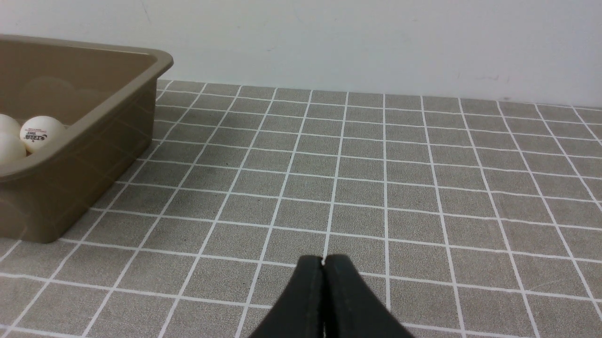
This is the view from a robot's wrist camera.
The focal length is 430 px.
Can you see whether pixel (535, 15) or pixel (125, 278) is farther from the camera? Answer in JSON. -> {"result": "pixel (535, 15)"}
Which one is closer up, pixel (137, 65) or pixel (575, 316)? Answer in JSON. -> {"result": "pixel (575, 316)"}
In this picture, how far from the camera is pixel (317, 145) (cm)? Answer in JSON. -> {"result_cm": 46.8}
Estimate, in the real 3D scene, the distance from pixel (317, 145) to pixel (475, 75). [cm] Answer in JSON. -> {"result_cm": 24.7}
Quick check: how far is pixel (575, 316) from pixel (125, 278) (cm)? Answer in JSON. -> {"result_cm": 31.9}
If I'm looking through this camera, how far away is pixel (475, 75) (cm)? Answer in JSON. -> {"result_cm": 55.8}
